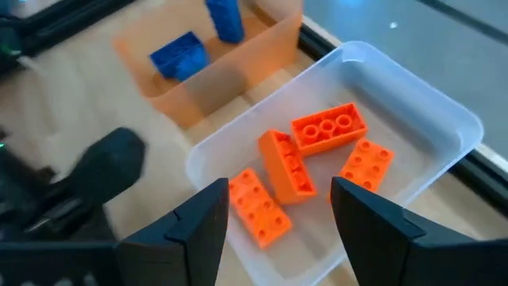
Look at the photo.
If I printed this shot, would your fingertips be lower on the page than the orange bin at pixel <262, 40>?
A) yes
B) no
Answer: A) yes
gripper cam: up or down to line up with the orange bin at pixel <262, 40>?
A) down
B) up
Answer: B) up
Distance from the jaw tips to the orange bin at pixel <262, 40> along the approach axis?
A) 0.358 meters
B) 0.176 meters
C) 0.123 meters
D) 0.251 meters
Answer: B) 0.176 meters
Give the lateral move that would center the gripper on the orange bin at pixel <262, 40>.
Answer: left 0.008 meters
